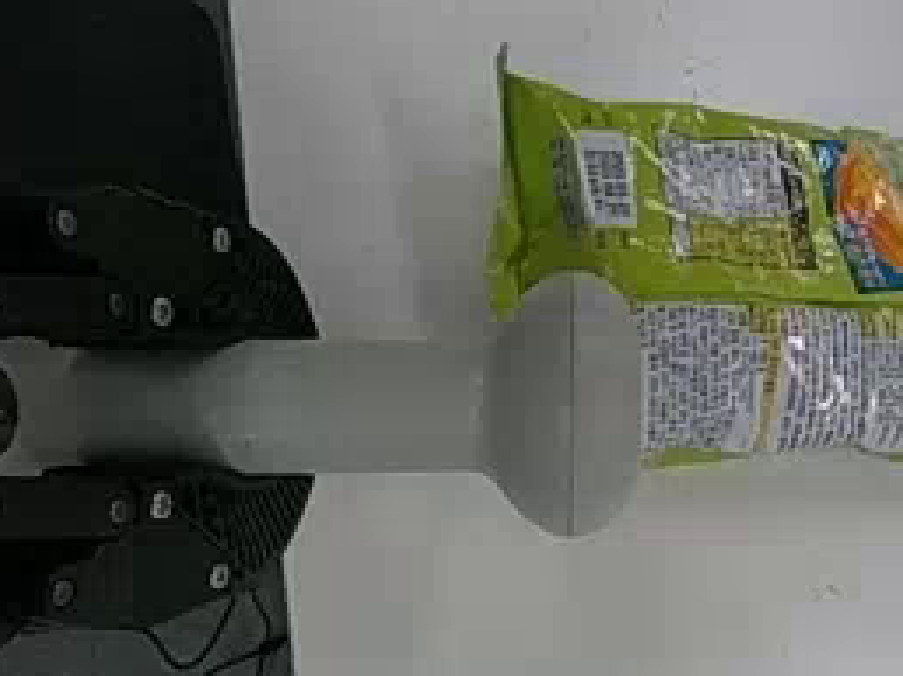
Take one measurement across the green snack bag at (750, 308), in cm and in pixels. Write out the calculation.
Physical size ≈ 14.0 cm
Edge pixels: (741, 452), (764, 120)
Apparent size = √((764 − 741)² + (452 − 120)²) = 333 px
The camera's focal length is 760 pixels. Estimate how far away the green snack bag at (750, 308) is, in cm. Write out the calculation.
Depth = focal length × physical size ÷ apparent size = 760 × 14.0 ÷ 333 = 32.0 cm
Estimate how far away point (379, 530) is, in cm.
27.2
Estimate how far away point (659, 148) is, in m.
0.30
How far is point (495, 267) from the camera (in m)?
0.29
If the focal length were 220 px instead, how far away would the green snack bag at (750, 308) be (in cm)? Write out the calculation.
Depth = focal length × physical size ÷ apparent size = 220 × 14.0 ÷ 333 = 9.2 cm
